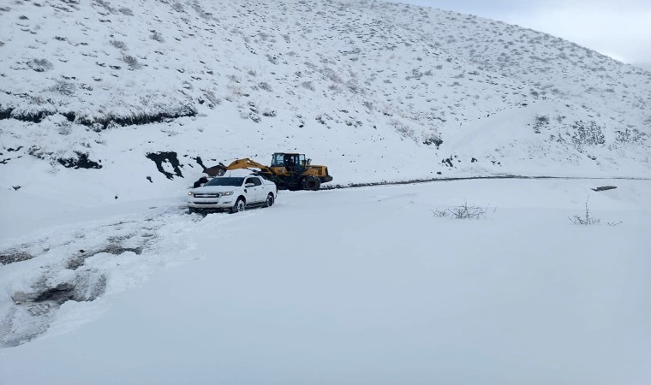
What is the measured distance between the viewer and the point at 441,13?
77.1 metres

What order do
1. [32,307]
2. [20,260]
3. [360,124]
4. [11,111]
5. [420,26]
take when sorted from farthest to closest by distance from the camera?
[420,26] → [360,124] → [11,111] → [20,260] → [32,307]

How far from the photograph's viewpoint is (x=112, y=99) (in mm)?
21125

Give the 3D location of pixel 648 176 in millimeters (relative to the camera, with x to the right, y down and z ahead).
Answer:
(31492, -1543, 37750)

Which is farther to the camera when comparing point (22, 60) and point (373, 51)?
point (373, 51)

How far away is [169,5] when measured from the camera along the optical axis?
3659 centimetres

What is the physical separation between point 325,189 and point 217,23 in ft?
84.0

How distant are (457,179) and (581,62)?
4635 centimetres

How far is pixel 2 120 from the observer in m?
16.8

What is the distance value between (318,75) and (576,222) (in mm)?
33659

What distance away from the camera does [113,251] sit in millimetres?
9156

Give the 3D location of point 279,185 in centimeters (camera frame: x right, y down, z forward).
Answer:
(-276, -44, 2334)

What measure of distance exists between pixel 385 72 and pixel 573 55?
35.2 meters

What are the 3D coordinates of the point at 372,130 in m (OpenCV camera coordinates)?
(4.34, -5.77, 36.00)

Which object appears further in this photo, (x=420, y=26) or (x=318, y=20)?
(x=420, y=26)

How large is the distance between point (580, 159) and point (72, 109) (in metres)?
44.5

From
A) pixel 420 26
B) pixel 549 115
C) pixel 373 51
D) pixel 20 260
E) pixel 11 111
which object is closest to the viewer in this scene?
pixel 20 260

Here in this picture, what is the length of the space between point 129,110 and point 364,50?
41.0 meters

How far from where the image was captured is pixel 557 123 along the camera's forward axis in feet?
145

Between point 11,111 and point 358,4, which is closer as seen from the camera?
point 11,111

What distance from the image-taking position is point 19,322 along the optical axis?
5.56 metres

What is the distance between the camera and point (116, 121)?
20406 mm

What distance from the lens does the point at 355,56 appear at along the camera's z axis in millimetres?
53219
